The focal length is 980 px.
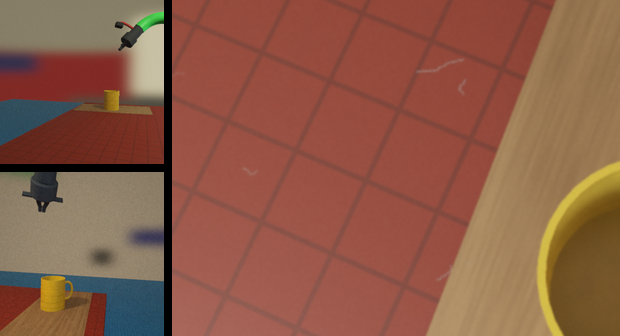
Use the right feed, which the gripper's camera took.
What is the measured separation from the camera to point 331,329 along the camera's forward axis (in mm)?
478

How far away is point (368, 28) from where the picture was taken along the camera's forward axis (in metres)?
0.504

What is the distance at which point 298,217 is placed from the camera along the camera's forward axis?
1.612 ft

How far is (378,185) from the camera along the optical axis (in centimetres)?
48.8

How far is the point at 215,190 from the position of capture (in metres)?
0.501

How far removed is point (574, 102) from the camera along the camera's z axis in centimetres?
47.8
